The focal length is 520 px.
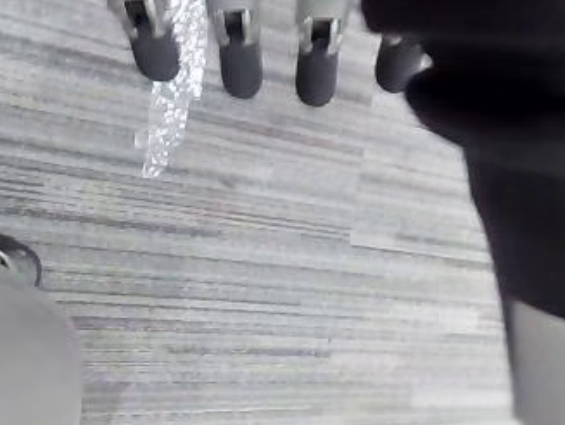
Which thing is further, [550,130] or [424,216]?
[424,216]

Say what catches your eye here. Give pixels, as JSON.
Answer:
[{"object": "glittery silver strip", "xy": [190, 45]}]

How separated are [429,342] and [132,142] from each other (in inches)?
19.50

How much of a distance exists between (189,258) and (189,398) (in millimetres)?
152

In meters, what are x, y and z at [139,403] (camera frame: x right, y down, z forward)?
(-0.146, 0.193, 0.566)

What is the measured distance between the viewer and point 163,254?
553 mm

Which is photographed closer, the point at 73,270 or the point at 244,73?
the point at 244,73

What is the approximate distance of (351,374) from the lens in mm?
695

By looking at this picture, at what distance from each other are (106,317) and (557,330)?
52.2cm

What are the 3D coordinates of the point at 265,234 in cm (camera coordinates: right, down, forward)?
(-1.9, 2.3, 60.5)

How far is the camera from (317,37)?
0.16 metres

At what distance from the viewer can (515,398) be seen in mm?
83

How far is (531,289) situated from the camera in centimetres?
6.8

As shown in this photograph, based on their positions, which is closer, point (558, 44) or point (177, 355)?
point (558, 44)

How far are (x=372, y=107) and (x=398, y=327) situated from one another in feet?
0.97

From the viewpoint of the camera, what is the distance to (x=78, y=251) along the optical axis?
517mm

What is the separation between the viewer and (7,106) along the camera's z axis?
47.1cm

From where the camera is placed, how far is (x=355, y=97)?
0.64 m
